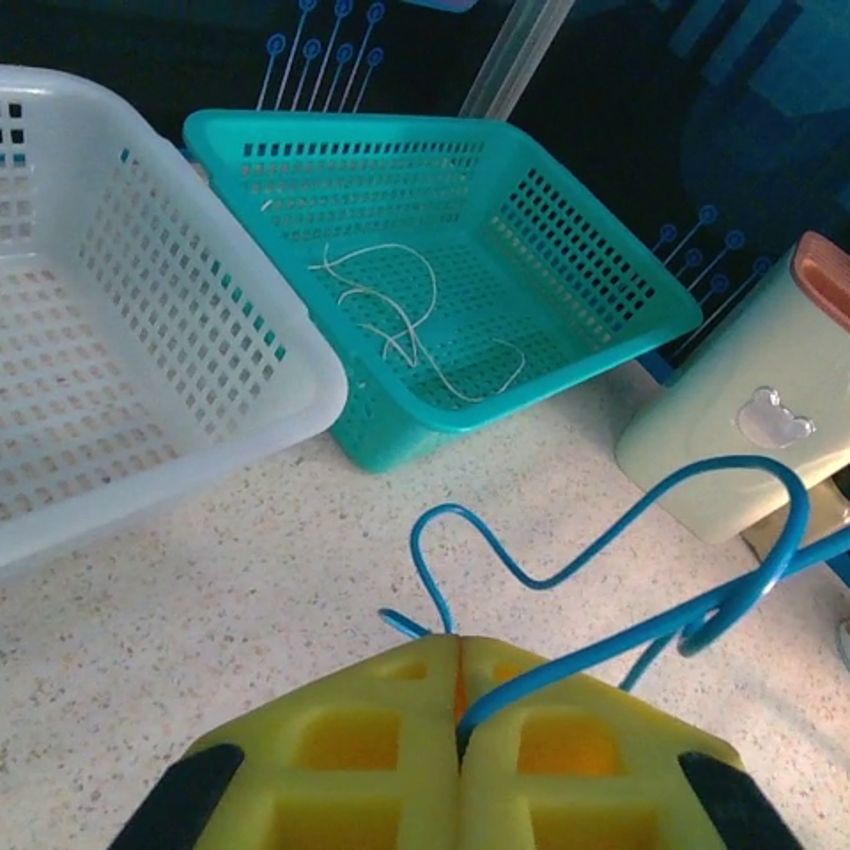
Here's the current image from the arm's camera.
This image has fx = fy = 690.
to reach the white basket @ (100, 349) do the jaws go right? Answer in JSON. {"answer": false}
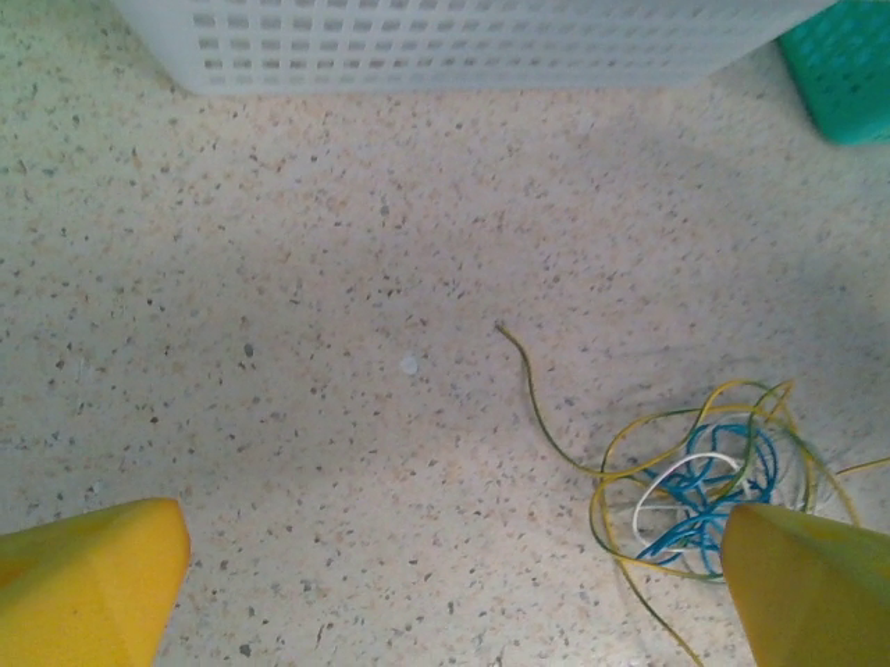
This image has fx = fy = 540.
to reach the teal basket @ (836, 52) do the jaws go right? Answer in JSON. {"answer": true}
